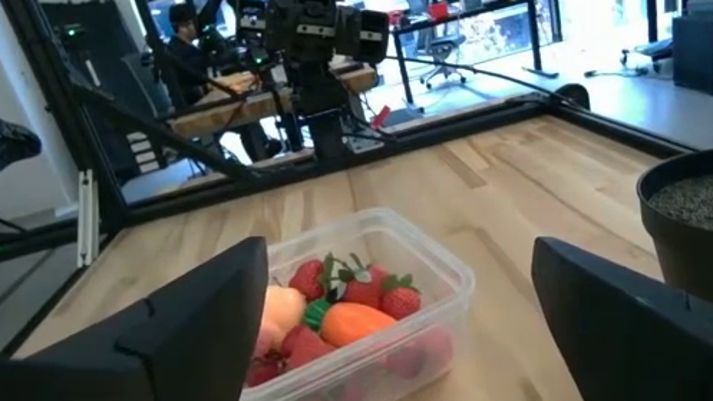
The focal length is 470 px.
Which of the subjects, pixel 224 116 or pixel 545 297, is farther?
pixel 224 116

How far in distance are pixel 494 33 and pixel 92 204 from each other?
13.038 ft

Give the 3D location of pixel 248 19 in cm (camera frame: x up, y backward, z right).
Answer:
(21.4, -54.1, -12.6)

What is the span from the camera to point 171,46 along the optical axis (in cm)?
245.3

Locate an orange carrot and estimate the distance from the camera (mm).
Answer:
(353, 325), 329 mm

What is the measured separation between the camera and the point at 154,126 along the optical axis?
698 millimetres

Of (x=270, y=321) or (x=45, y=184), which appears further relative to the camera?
(x=45, y=184)

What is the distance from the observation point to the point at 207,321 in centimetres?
7.4

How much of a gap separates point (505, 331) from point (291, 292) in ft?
0.536

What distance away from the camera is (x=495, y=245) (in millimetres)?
443

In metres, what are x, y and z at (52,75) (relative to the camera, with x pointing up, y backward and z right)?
(0.181, -0.671, -0.437)

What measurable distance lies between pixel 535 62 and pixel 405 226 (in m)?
4.157

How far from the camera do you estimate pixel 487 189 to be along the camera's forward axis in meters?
0.560

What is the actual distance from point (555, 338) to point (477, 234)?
0.382m

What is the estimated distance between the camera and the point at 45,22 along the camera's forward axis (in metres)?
0.664

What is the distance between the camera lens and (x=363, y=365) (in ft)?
0.864

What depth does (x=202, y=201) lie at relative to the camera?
75.8 cm

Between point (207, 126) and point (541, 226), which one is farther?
point (207, 126)
